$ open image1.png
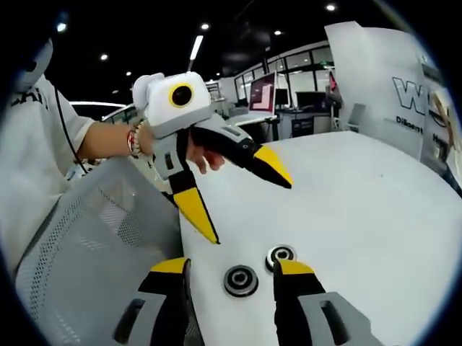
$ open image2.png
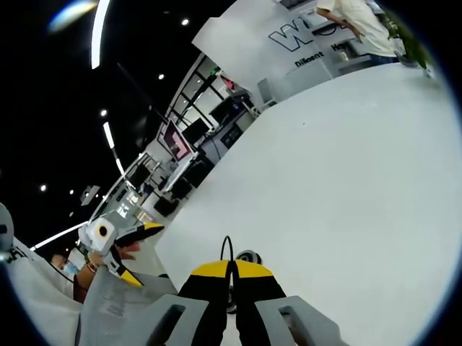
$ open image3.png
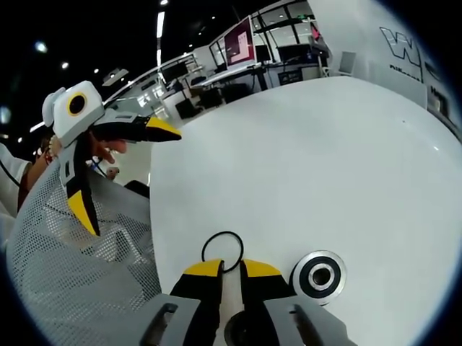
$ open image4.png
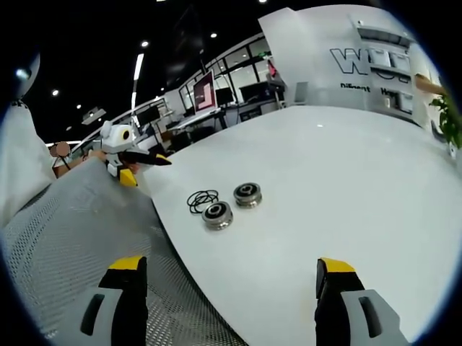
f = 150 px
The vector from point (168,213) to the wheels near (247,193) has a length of 0.153m.
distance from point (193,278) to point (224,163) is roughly 0.289m
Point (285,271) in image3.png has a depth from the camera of 0.105m.
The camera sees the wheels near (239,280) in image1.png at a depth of 0.162m.
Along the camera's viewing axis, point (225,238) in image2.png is 0.293m out.
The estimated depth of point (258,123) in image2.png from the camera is 0.879m.
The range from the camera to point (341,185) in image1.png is 0.318m.
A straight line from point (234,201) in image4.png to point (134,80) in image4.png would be 4.282m long.
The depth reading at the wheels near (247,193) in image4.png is 0.221m.
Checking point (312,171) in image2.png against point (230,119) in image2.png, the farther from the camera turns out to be point (230,119) in image2.png.
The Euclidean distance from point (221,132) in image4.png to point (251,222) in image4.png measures 0.640m.
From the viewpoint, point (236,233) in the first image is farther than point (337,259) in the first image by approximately 0.089m.
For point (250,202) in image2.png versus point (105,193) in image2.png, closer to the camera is point (250,202) in image2.png.
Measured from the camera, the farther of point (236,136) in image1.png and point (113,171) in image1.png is point (113,171) in image1.png.
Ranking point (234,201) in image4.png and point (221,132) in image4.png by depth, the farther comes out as point (221,132) in image4.png.
